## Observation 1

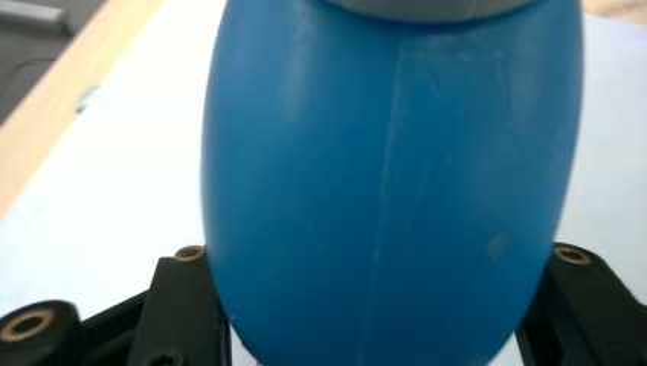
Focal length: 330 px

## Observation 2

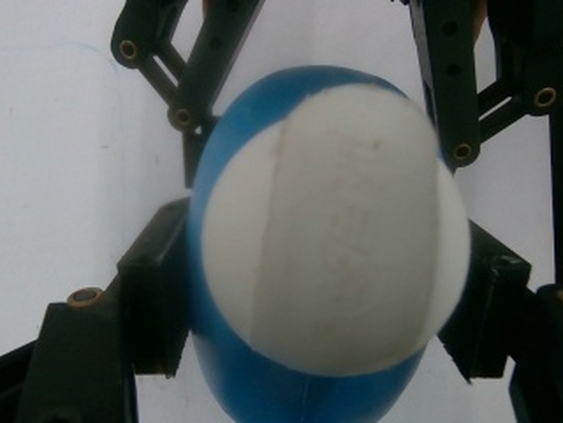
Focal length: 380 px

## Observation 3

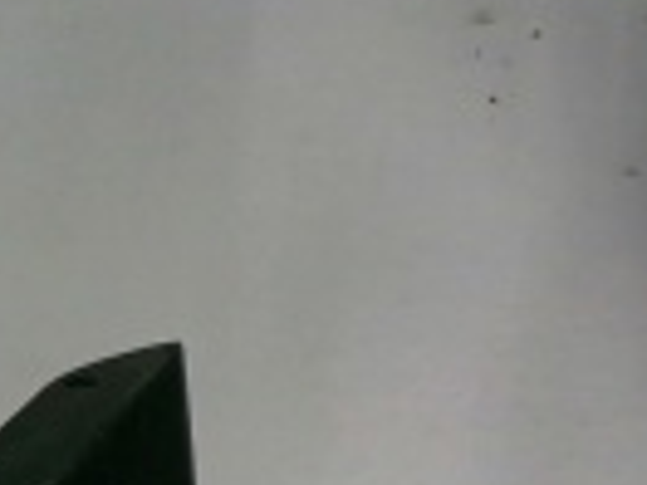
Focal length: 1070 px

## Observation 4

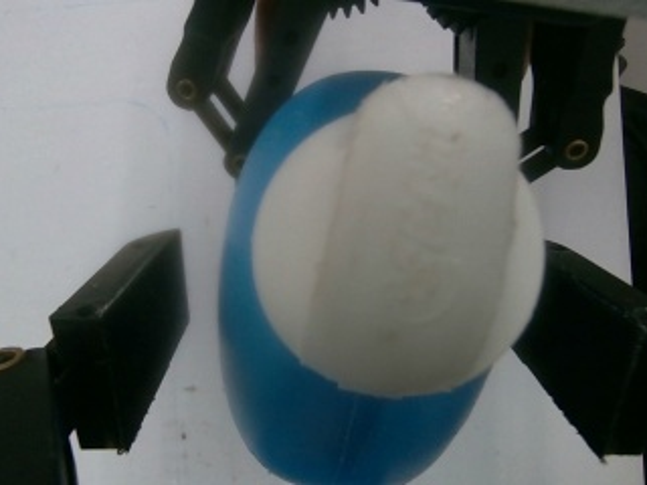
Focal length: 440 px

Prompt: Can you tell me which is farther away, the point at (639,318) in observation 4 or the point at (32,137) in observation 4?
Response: the point at (32,137) in observation 4

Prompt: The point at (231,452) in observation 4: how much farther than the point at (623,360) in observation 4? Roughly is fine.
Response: approximately 20 centimetres

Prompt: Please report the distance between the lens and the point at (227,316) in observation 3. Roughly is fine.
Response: approximately 28 centimetres

